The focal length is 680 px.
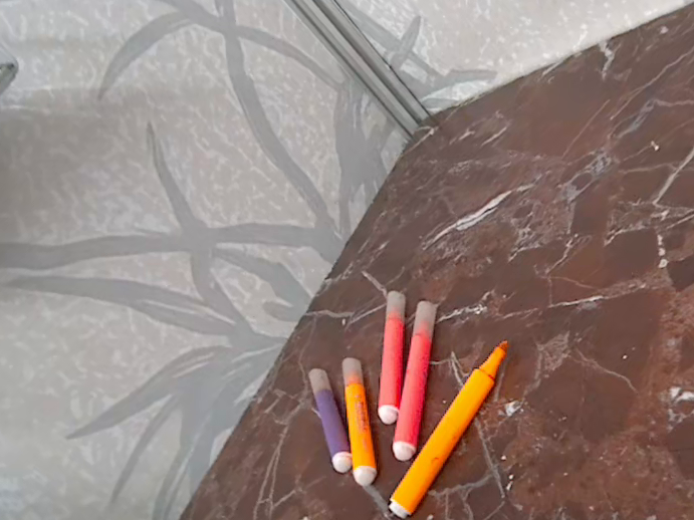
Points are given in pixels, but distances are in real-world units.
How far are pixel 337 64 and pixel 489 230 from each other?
388 mm

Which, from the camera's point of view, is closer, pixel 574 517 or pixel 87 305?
pixel 574 517

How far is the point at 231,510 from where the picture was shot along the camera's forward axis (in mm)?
589

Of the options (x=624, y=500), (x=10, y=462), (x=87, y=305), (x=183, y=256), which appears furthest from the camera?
(x=183, y=256)

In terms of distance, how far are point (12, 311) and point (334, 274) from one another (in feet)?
0.98

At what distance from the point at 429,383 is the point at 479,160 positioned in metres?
0.26

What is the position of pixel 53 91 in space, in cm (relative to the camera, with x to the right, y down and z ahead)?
(-26.5, -14.1, 71.5)

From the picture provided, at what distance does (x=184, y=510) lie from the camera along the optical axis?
0.66 m

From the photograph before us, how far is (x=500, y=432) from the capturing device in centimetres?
38.9

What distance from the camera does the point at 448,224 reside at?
2.030 feet

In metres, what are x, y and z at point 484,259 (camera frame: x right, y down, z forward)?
(0.111, 0.002, 0.528)

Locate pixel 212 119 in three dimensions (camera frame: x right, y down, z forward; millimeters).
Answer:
(-136, -135, 787)

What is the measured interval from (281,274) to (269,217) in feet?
0.20

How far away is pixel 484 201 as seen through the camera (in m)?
0.59

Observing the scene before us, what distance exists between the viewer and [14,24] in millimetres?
706

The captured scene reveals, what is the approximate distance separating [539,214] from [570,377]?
6.62 inches

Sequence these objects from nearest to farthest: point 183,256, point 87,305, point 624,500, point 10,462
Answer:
point 624,500 → point 10,462 → point 87,305 → point 183,256

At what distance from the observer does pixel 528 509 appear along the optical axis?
33.4cm

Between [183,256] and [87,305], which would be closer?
[87,305]

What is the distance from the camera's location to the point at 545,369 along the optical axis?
39.3 centimetres

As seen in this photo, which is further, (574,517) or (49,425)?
(49,425)

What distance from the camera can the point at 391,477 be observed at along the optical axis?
44.5cm

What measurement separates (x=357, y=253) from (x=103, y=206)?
0.816 ft
